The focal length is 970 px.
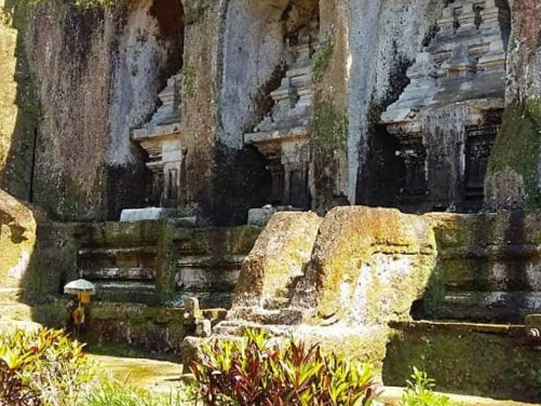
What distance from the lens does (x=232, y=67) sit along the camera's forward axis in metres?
14.9

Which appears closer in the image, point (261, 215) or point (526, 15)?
point (526, 15)

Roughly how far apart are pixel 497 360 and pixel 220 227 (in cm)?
618

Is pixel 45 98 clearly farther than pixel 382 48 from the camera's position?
Yes

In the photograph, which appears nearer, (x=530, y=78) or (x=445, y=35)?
(x=530, y=78)

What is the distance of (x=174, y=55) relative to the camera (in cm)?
1721

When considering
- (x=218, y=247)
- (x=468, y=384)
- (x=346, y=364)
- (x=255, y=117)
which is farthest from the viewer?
(x=255, y=117)

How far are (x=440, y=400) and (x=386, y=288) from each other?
215 inches

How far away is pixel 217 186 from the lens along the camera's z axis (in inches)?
569

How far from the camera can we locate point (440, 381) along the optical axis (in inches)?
339

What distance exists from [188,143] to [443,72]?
417 cm

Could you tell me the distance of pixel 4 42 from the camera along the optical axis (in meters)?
17.3

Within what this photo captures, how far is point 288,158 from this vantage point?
568 inches

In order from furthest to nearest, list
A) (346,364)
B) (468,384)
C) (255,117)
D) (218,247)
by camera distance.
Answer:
1. (255,117)
2. (218,247)
3. (468,384)
4. (346,364)

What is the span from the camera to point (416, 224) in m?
9.74

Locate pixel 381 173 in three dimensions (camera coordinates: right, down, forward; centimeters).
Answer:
(149, -40, 1299)

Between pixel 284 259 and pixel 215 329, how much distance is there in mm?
1102

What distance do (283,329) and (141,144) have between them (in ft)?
28.2

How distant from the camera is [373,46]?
13079 millimetres

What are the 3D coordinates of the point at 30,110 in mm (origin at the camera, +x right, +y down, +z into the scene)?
(-4210, -1626, 17137)

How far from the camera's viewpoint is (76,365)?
19.0ft

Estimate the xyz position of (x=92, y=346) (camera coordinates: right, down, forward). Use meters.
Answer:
(-2.42, 1.94, 13.43)

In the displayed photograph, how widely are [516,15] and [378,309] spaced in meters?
4.15
